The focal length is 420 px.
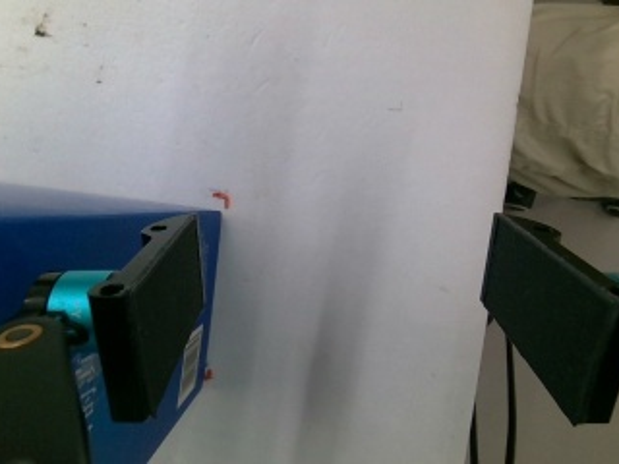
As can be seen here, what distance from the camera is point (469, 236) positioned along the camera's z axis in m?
0.217

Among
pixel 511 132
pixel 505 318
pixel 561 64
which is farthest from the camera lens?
pixel 561 64

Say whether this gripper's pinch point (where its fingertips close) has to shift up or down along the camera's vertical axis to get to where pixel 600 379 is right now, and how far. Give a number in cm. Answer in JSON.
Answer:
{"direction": "down", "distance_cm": 1.9}

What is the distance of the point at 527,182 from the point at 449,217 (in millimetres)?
222

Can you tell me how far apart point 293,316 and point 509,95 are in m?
0.160

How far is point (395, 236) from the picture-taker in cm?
21.9

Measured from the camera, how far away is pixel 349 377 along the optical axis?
224 mm

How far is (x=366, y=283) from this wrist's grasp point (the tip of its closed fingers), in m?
0.112

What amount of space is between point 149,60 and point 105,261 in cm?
14.7

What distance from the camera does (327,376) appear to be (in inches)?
8.85

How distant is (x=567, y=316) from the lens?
3.16 inches

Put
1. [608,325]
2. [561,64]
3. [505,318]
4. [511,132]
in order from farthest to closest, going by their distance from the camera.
[561,64]
[511,132]
[505,318]
[608,325]

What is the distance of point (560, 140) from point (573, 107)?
0.086 feet

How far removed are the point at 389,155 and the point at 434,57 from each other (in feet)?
0.181

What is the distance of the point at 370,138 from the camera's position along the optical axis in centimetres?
21.8

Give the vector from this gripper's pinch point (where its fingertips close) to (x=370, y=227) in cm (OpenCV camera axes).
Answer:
(2.3, -1.0, 10.6)

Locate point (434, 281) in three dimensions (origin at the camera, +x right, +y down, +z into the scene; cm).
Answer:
(6.5, 2.6, 21.9)

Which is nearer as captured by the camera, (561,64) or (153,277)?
(153,277)

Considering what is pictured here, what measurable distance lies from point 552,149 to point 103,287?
0.368 meters

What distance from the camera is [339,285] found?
0.222 m

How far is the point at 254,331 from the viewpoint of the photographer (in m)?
0.227

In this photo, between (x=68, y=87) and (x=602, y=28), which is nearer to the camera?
(x=68, y=87)

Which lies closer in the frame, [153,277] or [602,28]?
[153,277]

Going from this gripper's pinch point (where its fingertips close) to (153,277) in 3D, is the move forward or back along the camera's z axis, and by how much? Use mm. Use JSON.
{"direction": "back", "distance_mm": 34}

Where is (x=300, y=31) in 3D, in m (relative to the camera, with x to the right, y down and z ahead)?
(-0.005, -0.105, 0.219)

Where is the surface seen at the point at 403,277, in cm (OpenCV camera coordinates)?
(4.9, 2.4, 22.0)

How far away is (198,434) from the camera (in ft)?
0.760
